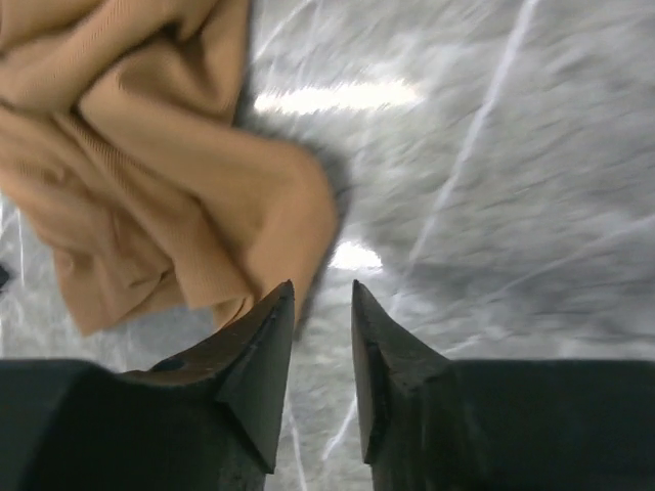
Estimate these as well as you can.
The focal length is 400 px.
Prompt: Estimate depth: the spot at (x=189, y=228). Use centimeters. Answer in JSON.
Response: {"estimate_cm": 19.8}

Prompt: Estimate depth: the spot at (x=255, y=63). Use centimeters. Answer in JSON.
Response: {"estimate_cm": 18.5}

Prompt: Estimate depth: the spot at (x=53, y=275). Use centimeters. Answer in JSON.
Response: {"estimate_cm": 28.0}

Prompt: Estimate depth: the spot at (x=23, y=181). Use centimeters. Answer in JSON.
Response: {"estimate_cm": 23.5}

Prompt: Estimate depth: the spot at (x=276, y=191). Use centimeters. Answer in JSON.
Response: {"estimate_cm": 18.3}

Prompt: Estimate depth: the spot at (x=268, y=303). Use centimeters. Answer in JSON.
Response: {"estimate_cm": 12.1}

